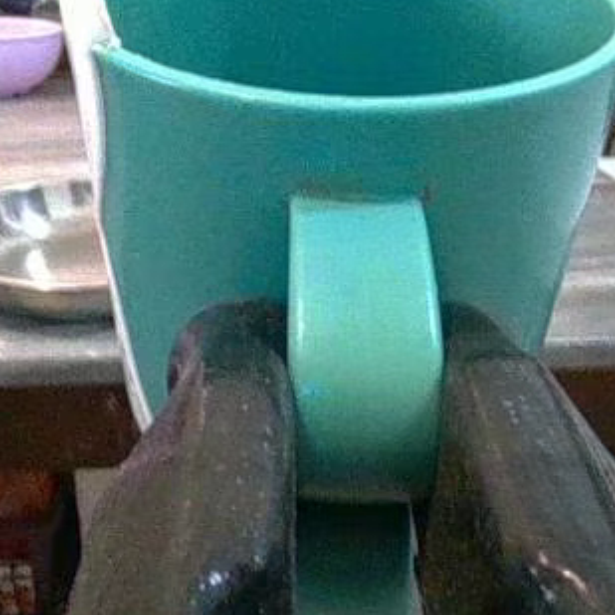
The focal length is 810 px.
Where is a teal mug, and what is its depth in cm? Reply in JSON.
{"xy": [349, 128], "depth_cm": 8.0}
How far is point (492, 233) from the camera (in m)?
0.09
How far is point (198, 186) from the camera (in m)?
0.09
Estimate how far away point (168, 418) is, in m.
0.07
